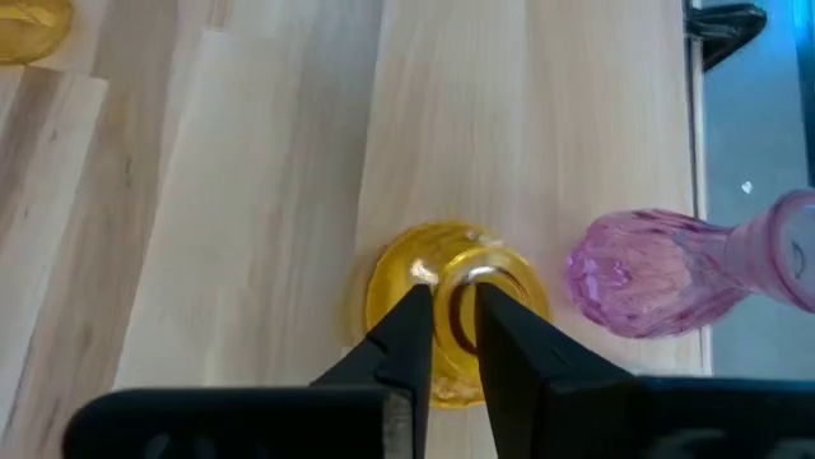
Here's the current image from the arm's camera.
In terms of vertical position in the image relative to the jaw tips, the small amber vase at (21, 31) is further up.
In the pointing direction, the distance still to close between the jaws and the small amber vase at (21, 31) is 15.6 cm.
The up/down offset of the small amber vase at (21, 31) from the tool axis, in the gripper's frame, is 7.9 cm up.
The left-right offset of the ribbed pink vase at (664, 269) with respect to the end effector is 8.7 cm to the right.
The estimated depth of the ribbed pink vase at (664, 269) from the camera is 16.1 cm.
